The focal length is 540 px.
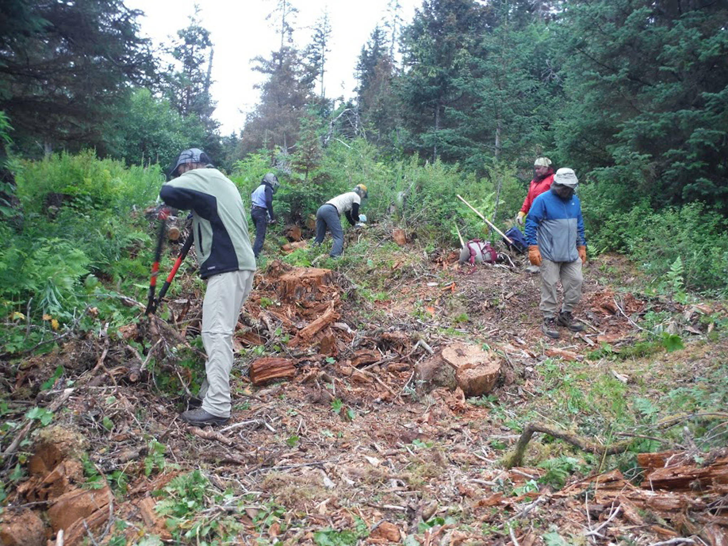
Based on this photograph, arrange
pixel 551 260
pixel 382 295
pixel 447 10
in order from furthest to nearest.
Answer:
1. pixel 447 10
2. pixel 382 295
3. pixel 551 260

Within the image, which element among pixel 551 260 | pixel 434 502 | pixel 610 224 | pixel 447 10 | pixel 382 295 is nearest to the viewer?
pixel 434 502

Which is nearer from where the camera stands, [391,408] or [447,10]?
[391,408]

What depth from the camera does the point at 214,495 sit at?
3295 millimetres

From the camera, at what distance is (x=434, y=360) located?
550 centimetres

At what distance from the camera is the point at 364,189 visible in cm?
1048

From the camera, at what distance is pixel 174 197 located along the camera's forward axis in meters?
4.20

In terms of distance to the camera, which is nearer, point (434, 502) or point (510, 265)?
point (434, 502)

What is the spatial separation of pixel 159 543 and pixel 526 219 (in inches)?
227

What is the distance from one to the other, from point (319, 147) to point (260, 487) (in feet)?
33.8

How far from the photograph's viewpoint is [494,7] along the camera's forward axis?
79.1 ft

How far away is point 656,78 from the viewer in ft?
35.5

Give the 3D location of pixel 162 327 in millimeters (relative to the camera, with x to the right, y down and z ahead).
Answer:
(-1751, 469, 4680)

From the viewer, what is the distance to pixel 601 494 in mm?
2966

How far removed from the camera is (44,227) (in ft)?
23.6

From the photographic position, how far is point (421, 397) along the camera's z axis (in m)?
5.21

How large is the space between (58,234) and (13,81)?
2.20m

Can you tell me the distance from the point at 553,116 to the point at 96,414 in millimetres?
19429

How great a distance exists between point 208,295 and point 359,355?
212cm

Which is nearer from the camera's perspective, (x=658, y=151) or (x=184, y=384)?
(x=184, y=384)

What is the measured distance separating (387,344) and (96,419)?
328 cm

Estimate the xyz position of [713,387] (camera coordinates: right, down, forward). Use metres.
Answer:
(2.56, 0.84, 3.96)

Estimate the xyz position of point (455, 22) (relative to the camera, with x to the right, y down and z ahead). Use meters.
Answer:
(3.72, -10.19, 21.94)
